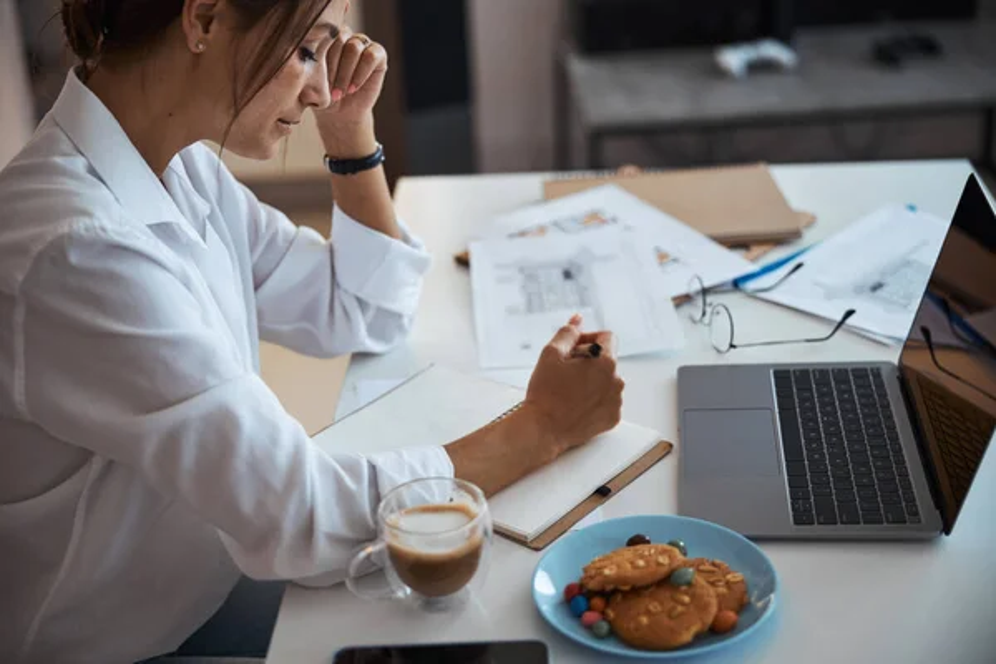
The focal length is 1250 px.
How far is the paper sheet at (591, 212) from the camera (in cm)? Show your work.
Opposite edges: (480, 234), (752, 268)
Actual size: about 38.2 cm
Size in the image = sqrt((752 - 480)^2 + (268 - 234)^2) = 274 px
Depth = focal length * actual size / size in the image = 1250 * 38.2 / 274 = 174.3 cm
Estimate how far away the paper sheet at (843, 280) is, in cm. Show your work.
Opposite edges: (742, 285), (903, 342)
Actual size: about 21.7 cm
Size in the image = sqrt((903 - 742)^2 + (342 - 285)^2) = 171 px
Depth = focal length * actual size / size in the image = 1250 * 21.7 / 171 = 158.6 cm
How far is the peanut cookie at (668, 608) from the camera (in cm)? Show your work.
Opposite edges: (611, 629), (718, 602)
Actual size: about 8.3 cm
Size in the image = sqrt((718 - 611)^2 + (629 - 602)^2) = 110 px
Depth = focal length * actual size / size in the image = 1250 * 8.3 / 110 = 94.3 cm
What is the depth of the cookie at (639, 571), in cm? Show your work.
Opposite edges: (579, 579), (685, 556)
Actual size: about 8.4 cm
Size in the image = sqrt((685 - 579)^2 + (579 - 556)^2) = 108 px
Depth = focal length * actual size / size in the image = 1250 * 8.4 / 108 = 97.2 cm
